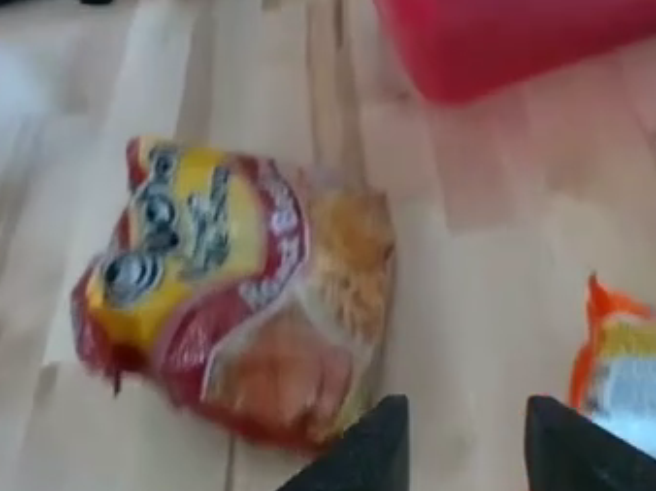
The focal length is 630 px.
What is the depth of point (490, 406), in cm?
21.0
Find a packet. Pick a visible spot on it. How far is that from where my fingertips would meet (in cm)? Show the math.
Where the fingertips would meet: pixel (469, 422), depth ≈ 11.0 cm
Packet: pixel (231, 297), depth ≈ 20.2 cm
Ahead = object depth − fingertip depth = 20.2 − 11.0 = 9.2 cm
Right of the fingertips ≈ -6.8 cm
Down from the fingertips ≈ -2.4 cm
Total distance = √(ahead² + right² + down²) = √(9.2² + (-6.8)² + (-2.4)²) = 11.7 cm
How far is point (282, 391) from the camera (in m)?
0.191
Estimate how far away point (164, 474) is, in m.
0.219
